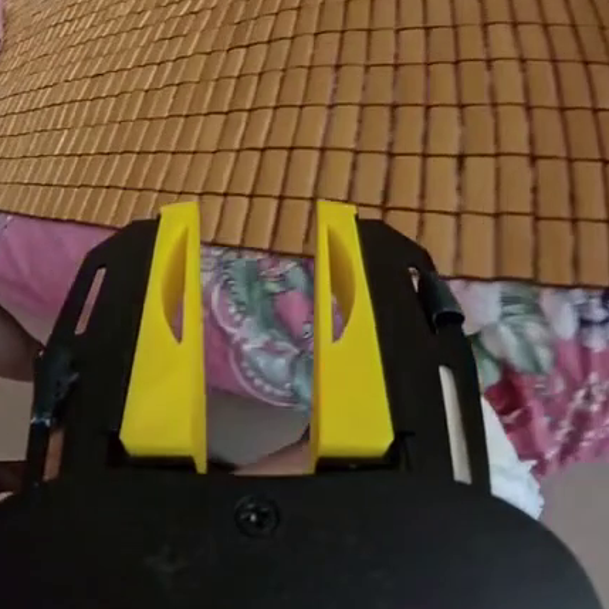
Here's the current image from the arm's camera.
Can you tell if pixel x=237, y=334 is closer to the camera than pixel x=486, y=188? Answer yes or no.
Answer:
no
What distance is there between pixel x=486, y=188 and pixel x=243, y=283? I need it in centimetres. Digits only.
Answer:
20.8
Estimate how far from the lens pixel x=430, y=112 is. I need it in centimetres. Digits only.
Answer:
29.1
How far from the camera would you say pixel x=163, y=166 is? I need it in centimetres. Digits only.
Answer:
38.0
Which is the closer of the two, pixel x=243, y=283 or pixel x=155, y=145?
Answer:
pixel x=243, y=283
